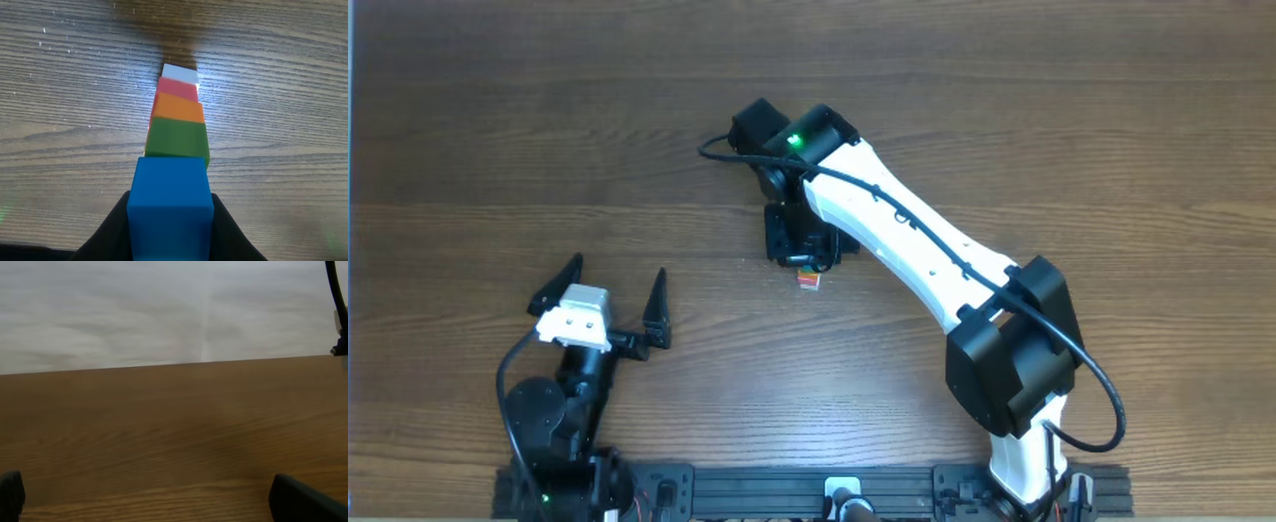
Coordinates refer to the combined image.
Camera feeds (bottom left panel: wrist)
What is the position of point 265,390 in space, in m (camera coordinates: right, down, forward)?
(0.193, -0.001, 0.575)

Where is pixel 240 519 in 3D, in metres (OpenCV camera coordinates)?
(0.073, 0.143, 0.292)

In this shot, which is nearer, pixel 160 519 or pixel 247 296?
pixel 160 519

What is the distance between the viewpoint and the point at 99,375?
1.986 ft

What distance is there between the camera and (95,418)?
444mm

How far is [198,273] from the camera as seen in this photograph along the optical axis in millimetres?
591

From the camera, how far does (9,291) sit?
1.649ft

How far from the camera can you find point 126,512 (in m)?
0.29

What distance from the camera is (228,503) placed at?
0.31 m

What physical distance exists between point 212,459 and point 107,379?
32.8 centimetres

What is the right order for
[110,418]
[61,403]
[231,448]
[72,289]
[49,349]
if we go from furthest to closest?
[49,349]
[72,289]
[61,403]
[110,418]
[231,448]

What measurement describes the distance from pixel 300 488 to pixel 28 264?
60.2 cm

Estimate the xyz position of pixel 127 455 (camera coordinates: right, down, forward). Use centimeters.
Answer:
(-6.8, 9.4, 36.7)

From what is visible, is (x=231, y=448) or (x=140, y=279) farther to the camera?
(x=140, y=279)

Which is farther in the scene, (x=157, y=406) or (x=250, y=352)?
(x=250, y=352)

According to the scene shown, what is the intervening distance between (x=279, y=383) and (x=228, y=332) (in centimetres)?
18.3

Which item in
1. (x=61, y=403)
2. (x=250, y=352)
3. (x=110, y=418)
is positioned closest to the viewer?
(x=110, y=418)

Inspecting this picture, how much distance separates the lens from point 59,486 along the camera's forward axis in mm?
310

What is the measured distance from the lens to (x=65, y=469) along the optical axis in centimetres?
33.5

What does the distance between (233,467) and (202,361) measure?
388 mm

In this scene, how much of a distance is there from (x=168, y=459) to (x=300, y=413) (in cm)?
28.0

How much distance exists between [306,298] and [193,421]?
0.48 metres

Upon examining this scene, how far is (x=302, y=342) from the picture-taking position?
0.76m
